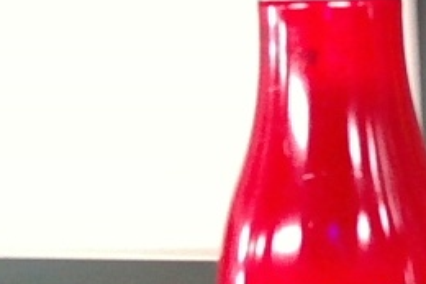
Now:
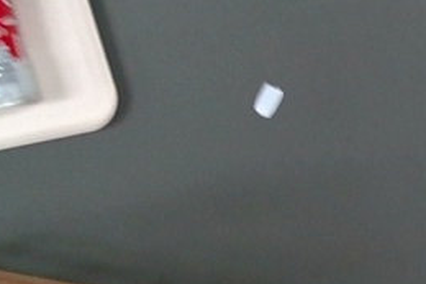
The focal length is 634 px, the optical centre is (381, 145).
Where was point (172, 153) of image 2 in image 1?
out of view
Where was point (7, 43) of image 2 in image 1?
hidden
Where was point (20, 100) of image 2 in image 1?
hidden
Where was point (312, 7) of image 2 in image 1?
out of view
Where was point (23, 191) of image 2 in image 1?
out of view
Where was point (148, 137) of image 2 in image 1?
out of view
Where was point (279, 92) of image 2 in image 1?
out of view
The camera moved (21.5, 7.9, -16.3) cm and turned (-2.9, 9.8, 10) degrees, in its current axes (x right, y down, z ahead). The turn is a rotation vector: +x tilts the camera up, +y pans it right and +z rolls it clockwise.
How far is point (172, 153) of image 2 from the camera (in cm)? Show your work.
Same point in image 1: out of view, so can't triangulate
Depth ≈ 61.9 cm
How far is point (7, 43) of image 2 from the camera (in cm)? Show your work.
Same point in image 1: hidden, so can't triangulate
Depth ≈ 57.0 cm
